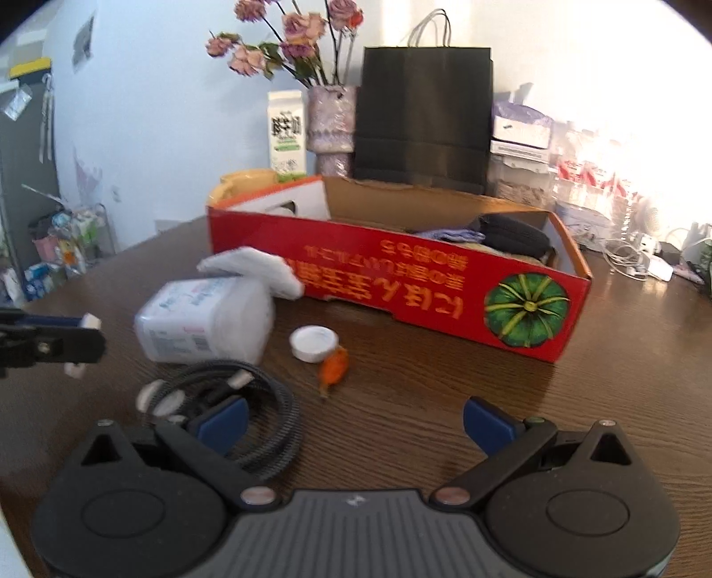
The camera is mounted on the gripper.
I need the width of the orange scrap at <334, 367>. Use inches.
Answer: roughly 0.6 in
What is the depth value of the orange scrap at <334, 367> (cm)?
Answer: The camera is 19.9 cm from the orange scrap at <334, 367>.
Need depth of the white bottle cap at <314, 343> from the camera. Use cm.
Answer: Somewhere near 21.8 cm.
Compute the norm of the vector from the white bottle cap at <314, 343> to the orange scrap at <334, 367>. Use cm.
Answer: Straight line: 2.7 cm.
